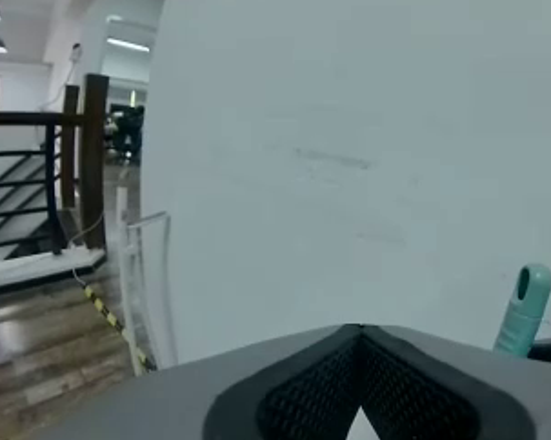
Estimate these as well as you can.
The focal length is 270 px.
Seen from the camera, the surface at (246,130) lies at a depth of 20.2 inches.
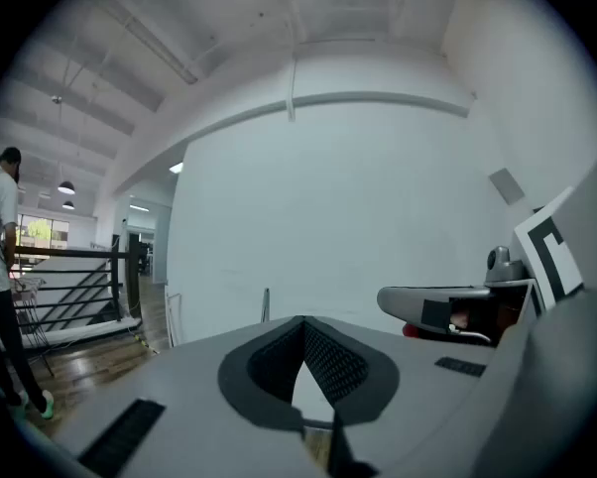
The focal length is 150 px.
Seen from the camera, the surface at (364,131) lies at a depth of 27.1 inches.
